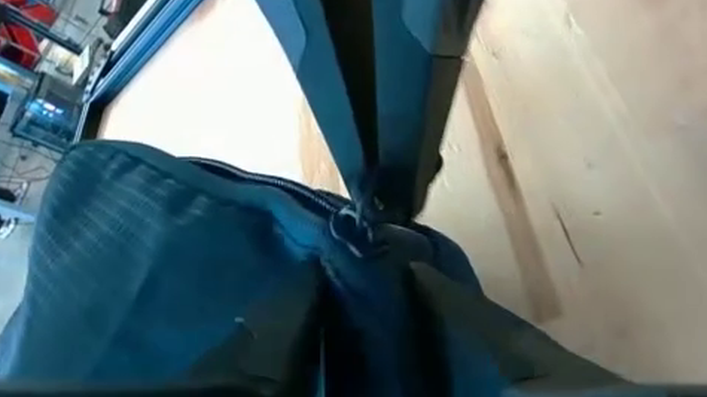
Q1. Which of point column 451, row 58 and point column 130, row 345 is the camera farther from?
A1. point column 130, row 345

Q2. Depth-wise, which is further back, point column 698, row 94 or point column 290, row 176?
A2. point column 290, row 176

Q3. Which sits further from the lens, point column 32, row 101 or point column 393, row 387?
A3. point column 32, row 101

